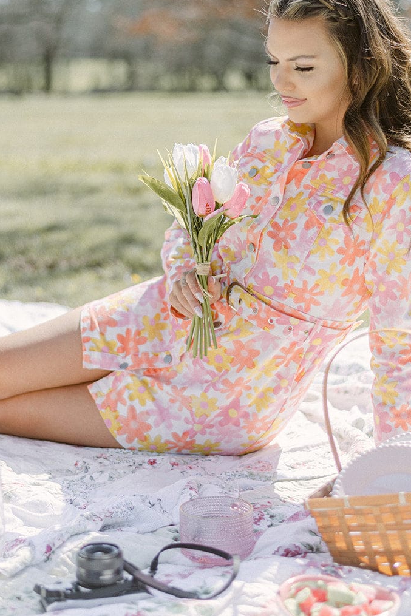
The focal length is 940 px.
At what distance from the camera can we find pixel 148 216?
8285mm

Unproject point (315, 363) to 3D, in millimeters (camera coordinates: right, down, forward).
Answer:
(341, 170, 2939)

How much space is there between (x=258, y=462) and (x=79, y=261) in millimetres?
3874

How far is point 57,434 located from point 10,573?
0.93m

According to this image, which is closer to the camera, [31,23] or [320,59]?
[320,59]

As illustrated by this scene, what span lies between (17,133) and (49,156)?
403 cm

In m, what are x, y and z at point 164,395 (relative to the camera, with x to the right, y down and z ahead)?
(-0.13, 0.27, 2.93)

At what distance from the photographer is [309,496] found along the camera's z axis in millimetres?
2269

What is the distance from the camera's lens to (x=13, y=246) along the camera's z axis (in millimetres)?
7139

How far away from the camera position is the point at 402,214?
2555 mm

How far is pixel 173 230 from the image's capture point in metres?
3.00

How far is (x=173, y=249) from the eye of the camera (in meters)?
2.89

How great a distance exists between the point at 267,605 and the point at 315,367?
101 centimetres

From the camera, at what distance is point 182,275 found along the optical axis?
107 inches

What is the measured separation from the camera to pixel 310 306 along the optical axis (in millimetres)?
2796

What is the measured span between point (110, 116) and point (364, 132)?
1886 cm

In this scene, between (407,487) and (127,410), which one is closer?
(407,487)

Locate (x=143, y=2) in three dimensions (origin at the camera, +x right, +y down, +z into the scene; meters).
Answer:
(-1.73, -8.53, 25.88)

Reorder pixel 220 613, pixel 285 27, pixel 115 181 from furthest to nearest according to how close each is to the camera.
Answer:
1. pixel 115 181
2. pixel 285 27
3. pixel 220 613

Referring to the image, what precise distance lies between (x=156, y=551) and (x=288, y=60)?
4.46ft

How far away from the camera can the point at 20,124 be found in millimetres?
18435

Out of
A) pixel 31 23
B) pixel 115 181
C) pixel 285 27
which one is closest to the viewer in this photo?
pixel 285 27

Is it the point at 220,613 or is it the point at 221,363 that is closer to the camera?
the point at 220,613
